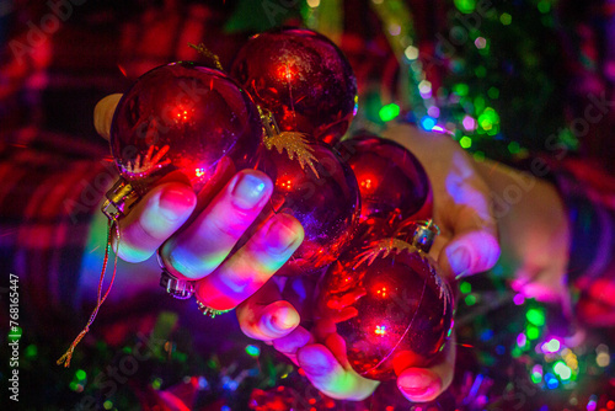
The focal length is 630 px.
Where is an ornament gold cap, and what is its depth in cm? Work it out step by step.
Location: (175, 282)
Edge pixels: (156, 252), (188, 297)
Span in the image = √((188 - 156)² + (297 - 252)²) = 55 px
Real span ≈ 2.0 cm
Distance from the camera = focal length × real span / span in the image = 630 × 2.0 / 55 = 22.9 cm
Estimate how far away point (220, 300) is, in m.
0.230
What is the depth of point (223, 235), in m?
0.210
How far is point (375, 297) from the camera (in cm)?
23.5
